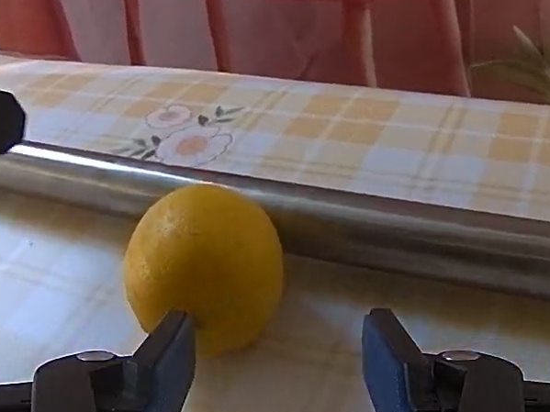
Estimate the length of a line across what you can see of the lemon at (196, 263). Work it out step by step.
Real span: about 5.4 cm
Edges: (132, 236), (280, 298)
Span in the image = sqrt((280 - 132)^2 + (298 - 236)^2) = 160 px
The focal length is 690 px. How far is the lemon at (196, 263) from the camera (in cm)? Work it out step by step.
Depth = focal length * real span / span in the image = 690 * 5.4 / 160 = 23.3 cm
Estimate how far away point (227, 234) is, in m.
0.22
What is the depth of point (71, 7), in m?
0.86
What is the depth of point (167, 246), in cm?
21.9
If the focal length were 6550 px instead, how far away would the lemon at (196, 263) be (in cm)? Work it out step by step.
Depth = focal length * real span / span in the image = 6550 * 5.4 / 160 = 221.1 cm
